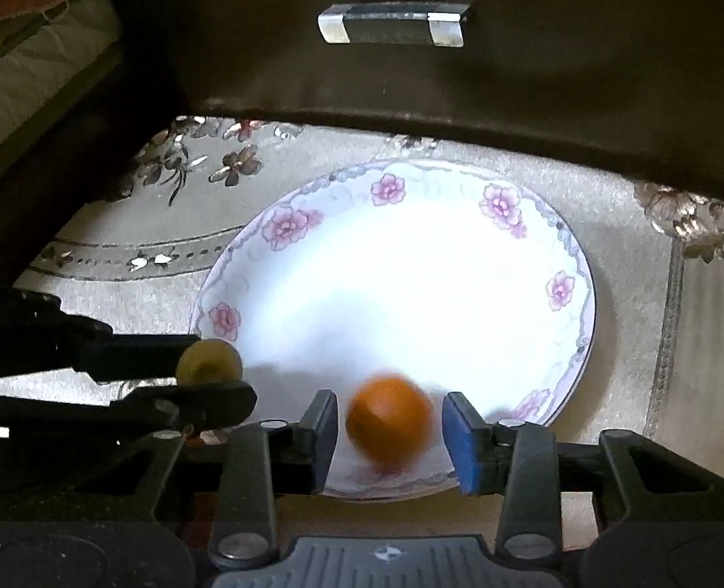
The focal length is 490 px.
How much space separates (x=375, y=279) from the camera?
0.807ft

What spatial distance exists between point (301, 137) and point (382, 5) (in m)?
0.122

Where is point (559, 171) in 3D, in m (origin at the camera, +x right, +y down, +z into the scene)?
(0.115, -0.072, 0.262)

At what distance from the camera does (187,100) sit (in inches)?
15.63

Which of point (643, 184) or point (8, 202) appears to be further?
point (8, 202)

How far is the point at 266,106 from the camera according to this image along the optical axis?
1.196ft

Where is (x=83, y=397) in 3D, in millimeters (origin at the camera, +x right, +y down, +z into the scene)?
(-161, 60, 244)

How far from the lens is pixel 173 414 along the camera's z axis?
135 millimetres

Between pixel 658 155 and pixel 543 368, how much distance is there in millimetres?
157

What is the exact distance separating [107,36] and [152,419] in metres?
0.397

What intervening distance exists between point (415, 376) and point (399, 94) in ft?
0.613

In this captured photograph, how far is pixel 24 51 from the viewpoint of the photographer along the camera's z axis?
11.49 inches

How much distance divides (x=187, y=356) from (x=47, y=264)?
0.796 ft

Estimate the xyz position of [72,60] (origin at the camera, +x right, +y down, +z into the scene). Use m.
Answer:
(-0.257, -0.201, 0.337)

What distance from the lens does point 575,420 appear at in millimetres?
184

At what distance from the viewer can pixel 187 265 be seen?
0.294 metres

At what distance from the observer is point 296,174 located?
321 millimetres

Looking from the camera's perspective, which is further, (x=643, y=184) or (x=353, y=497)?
(x=643, y=184)

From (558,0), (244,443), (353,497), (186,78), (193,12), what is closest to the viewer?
(244,443)

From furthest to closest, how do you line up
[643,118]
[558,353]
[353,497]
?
[643,118], [558,353], [353,497]

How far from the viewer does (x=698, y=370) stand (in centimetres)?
18.0

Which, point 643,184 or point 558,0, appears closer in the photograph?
point 558,0

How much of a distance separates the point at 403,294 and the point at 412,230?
0.134 feet
